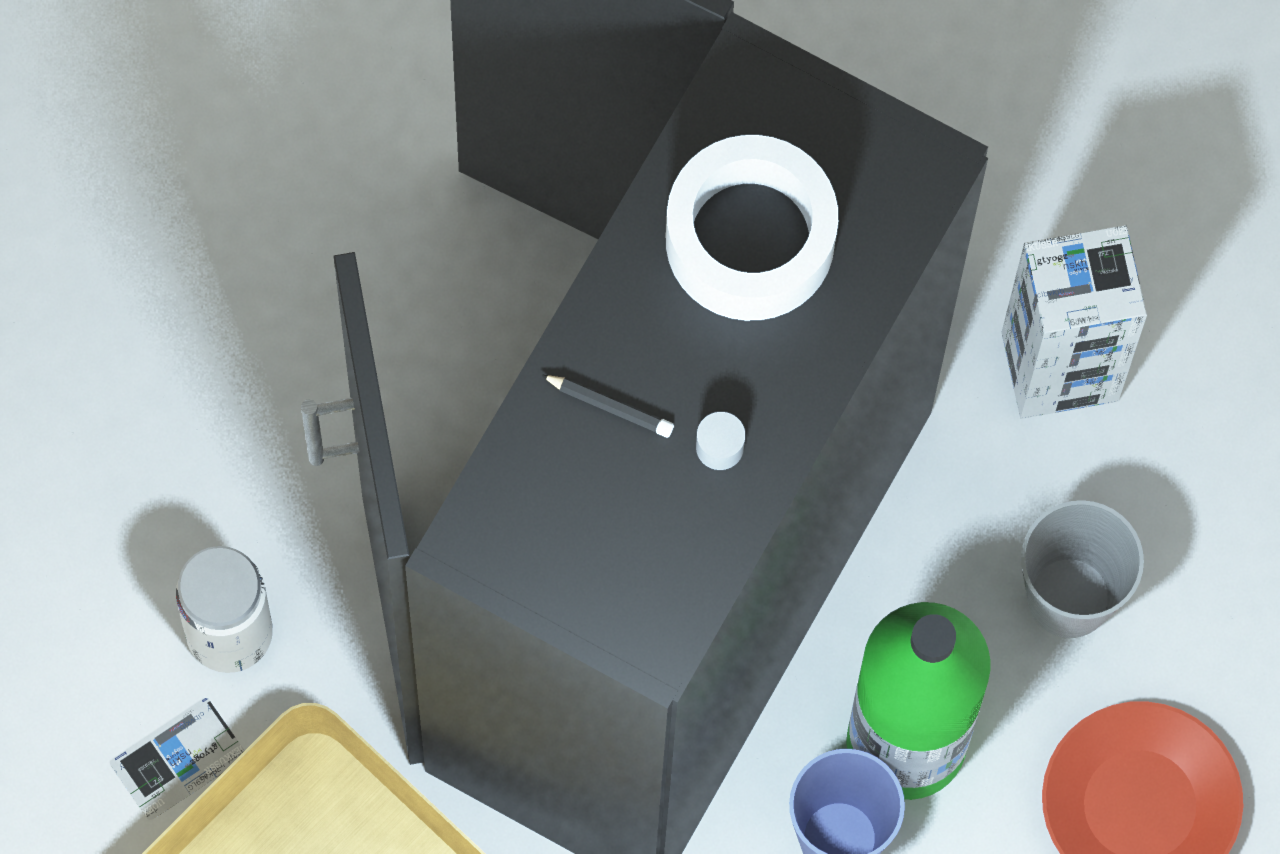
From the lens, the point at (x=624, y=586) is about three hundred fifty-nine centimetres away.
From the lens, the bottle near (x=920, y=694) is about three hundred ninety centimetres away.
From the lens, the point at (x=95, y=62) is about four hundred thirty centimetres away.
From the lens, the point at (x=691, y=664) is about three hundred fifty-seven centimetres away.
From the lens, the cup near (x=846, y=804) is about four hundred fourteen centimetres away.
